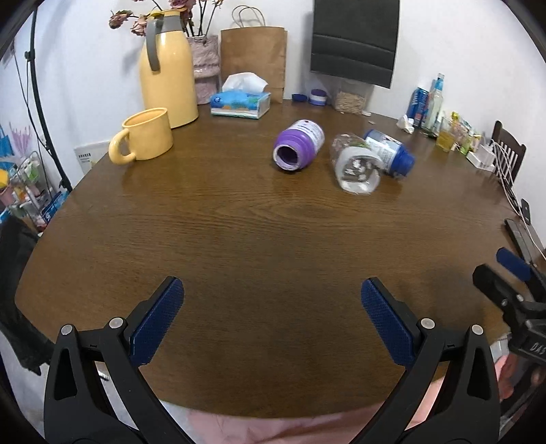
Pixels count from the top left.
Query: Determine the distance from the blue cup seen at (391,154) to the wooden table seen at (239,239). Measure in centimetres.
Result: 27.7 centimetres.
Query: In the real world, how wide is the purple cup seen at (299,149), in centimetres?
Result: 6.3 centimetres.
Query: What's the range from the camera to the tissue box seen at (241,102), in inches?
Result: 17.6 inches.
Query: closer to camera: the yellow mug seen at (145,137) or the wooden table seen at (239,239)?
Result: The wooden table.
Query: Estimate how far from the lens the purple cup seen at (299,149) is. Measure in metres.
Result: 0.279 metres.
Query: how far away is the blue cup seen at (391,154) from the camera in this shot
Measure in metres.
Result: 0.300 metres.
